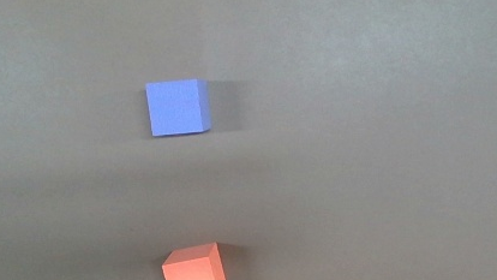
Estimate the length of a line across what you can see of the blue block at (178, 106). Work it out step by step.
Real size ~ 6.1 cm
Endpoints: (176, 80), (181, 134)
Apparent size = sqrt((181 - 176)**2 + (134 - 80)**2) = 54 px
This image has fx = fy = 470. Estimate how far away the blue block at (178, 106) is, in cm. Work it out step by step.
Depth = focal length * real size / apparent size = 470 * 6.1 / 54 = 53.1 cm
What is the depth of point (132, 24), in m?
0.568
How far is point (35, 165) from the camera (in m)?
0.615
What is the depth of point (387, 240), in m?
0.631
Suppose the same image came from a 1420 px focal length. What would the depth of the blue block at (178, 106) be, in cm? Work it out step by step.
Depth = focal length * real size / apparent size = 1420 * 6.1 / 54 = 160.4 cm
